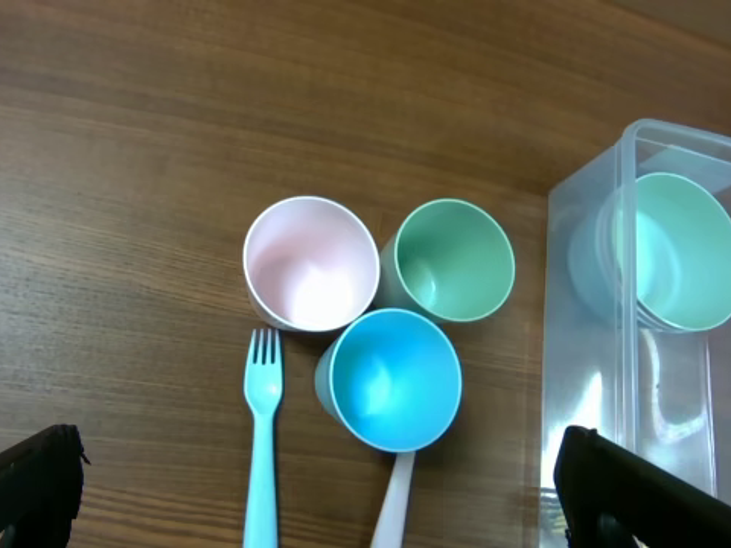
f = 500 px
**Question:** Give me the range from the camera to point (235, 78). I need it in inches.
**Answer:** 14.7 in

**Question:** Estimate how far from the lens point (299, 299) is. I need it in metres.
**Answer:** 0.348 m

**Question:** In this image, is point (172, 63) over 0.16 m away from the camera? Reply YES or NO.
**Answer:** YES

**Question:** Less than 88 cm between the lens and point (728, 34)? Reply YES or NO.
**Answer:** YES

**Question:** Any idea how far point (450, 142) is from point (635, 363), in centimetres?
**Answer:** 22.0 cm

